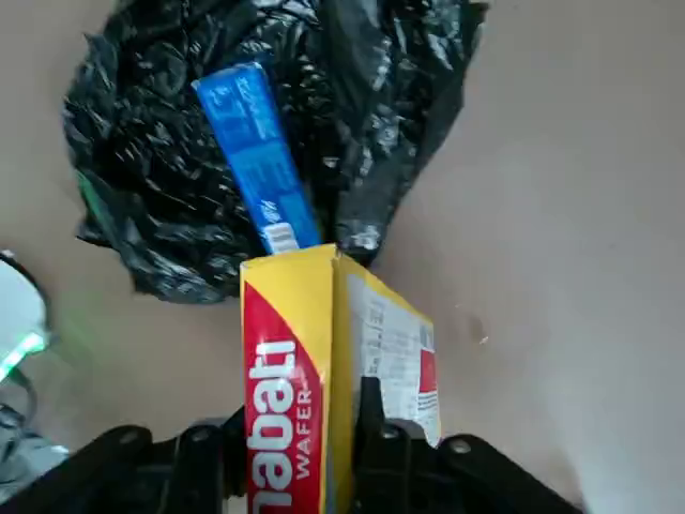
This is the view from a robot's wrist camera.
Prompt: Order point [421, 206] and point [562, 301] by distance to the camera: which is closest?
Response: point [421, 206]

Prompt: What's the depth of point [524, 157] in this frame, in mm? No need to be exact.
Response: 427 mm

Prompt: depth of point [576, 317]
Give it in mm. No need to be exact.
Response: 562 mm

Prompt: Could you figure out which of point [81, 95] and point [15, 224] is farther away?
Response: point [15, 224]

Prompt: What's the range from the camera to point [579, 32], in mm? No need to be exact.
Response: 361 mm

